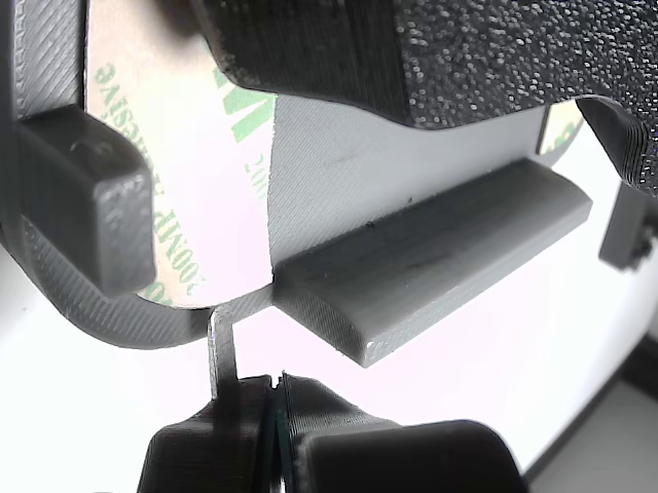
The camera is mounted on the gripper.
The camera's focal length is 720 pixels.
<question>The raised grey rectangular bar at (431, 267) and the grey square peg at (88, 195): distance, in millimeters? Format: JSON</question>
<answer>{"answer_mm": 77}</answer>
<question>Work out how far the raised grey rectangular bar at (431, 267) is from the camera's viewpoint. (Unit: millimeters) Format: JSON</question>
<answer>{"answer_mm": 125}</answer>
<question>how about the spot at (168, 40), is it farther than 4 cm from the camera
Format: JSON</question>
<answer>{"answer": true}</answer>
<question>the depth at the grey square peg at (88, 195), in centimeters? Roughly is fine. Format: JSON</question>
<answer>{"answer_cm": 6}</answer>
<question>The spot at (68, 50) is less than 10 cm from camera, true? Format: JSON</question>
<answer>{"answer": true}</answer>
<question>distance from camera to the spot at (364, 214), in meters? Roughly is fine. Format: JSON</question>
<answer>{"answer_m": 0.13}</answer>
